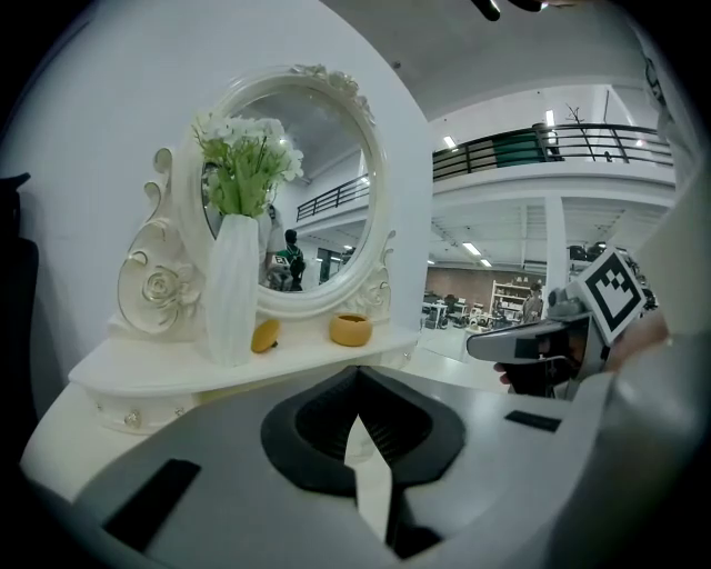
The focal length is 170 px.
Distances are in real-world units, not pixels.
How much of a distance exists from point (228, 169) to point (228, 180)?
0.01 meters

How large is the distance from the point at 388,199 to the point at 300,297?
0.41 m

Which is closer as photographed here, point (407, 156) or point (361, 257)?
point (361, 257)

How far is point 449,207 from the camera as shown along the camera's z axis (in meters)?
2.47

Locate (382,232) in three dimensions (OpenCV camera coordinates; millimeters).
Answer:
(83, -156, 494)

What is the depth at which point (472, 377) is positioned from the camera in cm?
40.2

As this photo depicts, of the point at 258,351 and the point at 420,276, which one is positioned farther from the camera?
the point at 420,276

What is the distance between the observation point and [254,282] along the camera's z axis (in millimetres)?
211

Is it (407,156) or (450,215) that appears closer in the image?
(407,156)

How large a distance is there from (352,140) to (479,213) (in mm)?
3243

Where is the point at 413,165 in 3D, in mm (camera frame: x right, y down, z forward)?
(261, -535, 637)

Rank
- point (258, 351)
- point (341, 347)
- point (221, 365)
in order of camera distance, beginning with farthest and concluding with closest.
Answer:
point (341, 347) → point (258, 351) → point (221, 365)

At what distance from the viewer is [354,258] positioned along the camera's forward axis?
47.4cm

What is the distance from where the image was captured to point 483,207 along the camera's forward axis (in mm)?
2235

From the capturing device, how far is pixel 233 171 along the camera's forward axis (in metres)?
0.16

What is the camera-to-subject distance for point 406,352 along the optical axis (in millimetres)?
440

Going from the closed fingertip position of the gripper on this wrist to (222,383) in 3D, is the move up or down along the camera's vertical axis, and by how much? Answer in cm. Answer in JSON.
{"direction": "down", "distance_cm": 7.3}

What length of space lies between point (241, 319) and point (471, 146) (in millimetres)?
3892

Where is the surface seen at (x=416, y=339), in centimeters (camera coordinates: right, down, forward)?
(17.2, 15.8, 45.0)

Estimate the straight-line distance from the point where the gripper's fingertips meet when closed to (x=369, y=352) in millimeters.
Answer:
250

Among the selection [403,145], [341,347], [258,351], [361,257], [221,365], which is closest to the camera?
[221,365]

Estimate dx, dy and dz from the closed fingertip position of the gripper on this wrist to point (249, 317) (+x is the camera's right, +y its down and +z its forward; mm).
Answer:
(-154, -7, 97)

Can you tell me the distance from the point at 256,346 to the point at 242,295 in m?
0.11

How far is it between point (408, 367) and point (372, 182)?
584 mm

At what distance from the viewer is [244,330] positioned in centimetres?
20.2

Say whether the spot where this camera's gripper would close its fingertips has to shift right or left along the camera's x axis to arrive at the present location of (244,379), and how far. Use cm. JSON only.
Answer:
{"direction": "left", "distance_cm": 15.6}

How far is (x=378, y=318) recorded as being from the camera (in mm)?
531
